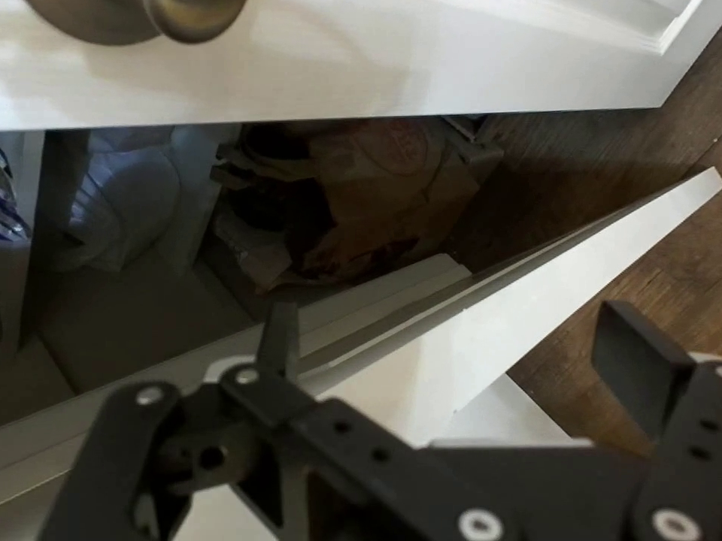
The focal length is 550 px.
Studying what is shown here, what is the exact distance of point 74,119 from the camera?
0.616ft

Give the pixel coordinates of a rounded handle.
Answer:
(194,16)

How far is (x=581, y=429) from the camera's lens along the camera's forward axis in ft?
3.702

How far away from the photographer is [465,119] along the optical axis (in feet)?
3.332

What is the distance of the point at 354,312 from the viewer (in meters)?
0.966

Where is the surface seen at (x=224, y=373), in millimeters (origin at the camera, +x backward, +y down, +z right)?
(-115, 22, -29)

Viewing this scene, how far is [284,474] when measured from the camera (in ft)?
0.316

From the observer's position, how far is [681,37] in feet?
2.301

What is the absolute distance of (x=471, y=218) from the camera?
1168mm

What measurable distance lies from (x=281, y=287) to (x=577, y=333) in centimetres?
58.3

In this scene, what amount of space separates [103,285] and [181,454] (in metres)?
0.893

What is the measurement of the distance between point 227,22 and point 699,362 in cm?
14.5

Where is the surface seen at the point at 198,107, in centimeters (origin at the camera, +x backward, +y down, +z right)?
(-22.5, -6.7, -6.7)

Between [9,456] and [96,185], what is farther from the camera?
[96,185]

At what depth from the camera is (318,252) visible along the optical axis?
78.9 centimetres

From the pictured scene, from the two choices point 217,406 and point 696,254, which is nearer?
point 217,406

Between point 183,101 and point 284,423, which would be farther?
point 183,101

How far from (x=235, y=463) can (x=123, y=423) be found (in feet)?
0.090
